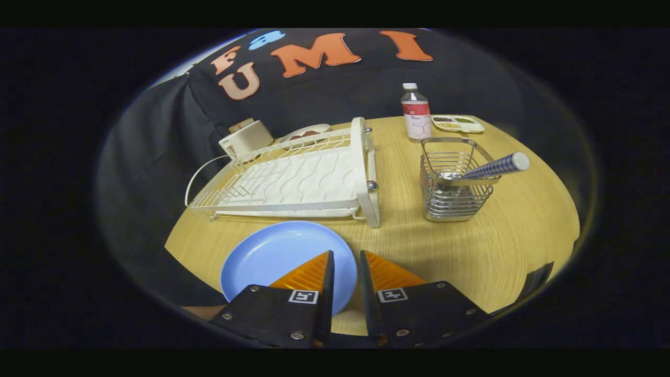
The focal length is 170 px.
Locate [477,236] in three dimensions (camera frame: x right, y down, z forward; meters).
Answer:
(0.172, 0.060, 0.158)

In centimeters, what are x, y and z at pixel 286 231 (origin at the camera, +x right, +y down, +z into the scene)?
(-8.2, 6.2, 24.5)

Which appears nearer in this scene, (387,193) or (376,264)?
(376,264)

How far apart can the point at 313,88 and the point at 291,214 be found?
0.630 metres

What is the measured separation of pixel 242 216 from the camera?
32.9 centimetres

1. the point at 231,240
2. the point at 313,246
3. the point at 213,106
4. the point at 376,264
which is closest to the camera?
the point at 376,264

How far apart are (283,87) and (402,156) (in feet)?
2.064

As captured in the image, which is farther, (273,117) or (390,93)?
(273,117)

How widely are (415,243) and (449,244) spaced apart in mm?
44

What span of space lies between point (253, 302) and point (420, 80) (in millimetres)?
800

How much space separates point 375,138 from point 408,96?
17.8 cm

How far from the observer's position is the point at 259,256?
0.223 meters

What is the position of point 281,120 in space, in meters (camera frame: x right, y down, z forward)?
(-0.281, -0.413, 0.713)

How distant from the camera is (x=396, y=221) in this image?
0.222m

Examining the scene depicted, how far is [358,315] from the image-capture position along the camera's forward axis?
134 millimetres

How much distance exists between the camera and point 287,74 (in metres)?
0.518

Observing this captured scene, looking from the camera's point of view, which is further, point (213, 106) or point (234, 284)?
point (213, 106)

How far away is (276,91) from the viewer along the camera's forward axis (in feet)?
1.936

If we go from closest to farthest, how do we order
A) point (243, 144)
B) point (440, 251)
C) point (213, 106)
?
point (440, 251) → point (243, 144) → point (213, 106)

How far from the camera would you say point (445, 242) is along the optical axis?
0.172 metres

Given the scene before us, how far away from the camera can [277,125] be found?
743mm

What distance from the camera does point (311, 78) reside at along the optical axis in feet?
1.756

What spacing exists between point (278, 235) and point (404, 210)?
19.4cm
